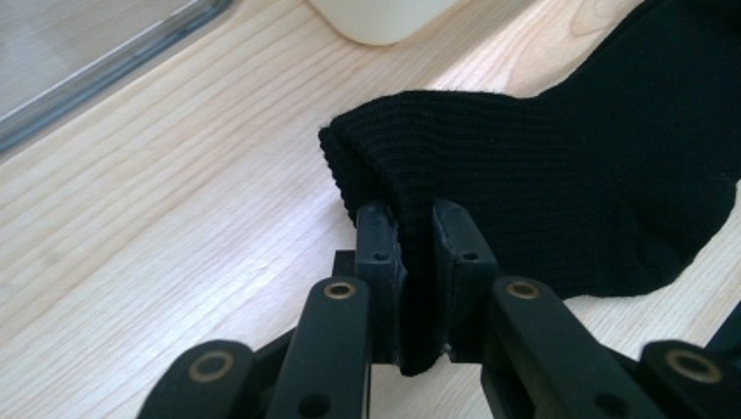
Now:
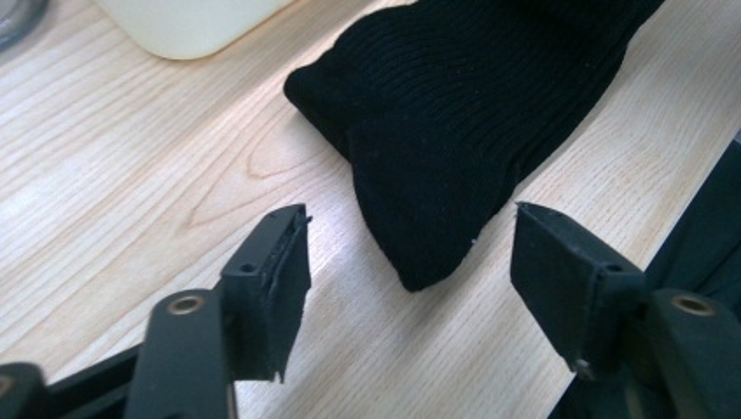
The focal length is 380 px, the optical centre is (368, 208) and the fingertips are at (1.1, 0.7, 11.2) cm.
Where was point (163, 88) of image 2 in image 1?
[353, 70]
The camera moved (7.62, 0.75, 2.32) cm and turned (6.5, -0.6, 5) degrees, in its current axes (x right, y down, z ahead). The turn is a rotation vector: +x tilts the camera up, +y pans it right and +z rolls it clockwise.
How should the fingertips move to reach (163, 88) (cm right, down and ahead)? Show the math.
Match in image 1: (353, 70)
Lens distortion: small
With the camera's turn undone = (353, 70) rotated by (-6.5, 0.6, -5) degrees = (348, 119)
Parallax in x = 348 - 163 = 185 px
Pixels from centre = 348 - 368 = -20 px
Depth = (focal length * move right - pixels from centre * move ahead) / parallax = (380 * 7.62 - (-20) * 2.32) / 185 = (2895.6 - (-46.4)) / 185 = 2942 / 185 = 15.9 cm
Right of the camera = (x - centre x) * depth / focal length = (163 - 368) * 15.9 / 380 = -8.6 cm
Down from the camera = (y - centre y) * depth / focal length = (88 - 208) * 15.9 / 380 = -5.0 cm
Offset = (right, down, depth) - fingertips = (-8.6, -5.0, 15.9) - (1.1, 0.7, 11.2) = (-9.7, -5.7, 4.7) cm
Between the fingers? no
